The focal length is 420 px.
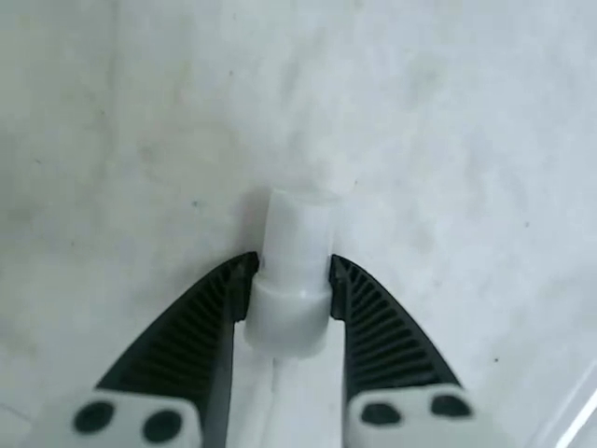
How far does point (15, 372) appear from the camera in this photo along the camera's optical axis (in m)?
0.14

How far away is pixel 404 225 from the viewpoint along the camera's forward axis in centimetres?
14.2

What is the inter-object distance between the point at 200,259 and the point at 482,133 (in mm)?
101

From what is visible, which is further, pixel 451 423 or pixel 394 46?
pixel 394 46

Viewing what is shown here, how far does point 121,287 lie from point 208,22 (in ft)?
0.29

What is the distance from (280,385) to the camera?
154mm

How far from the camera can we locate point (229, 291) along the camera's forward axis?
0.11m

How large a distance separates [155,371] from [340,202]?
0.247 ft

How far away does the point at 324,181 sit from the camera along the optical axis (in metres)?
0.14

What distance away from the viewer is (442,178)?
0.14m

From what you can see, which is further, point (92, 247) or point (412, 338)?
point (92, 247)

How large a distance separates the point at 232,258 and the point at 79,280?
0.164ft

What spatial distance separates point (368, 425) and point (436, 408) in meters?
0.01

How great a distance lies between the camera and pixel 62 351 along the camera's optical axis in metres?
0.14

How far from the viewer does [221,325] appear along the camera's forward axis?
0.10 m

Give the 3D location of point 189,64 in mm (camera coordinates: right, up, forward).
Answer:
(-34, 46, 123)

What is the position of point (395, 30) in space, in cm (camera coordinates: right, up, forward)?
(2.6, 5.7, 12.4)

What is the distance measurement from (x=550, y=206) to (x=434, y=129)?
0.05 meters

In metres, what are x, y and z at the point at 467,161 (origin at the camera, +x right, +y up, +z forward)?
(0.052, 0.020, 0.137)

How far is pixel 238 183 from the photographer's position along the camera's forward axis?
0.13m
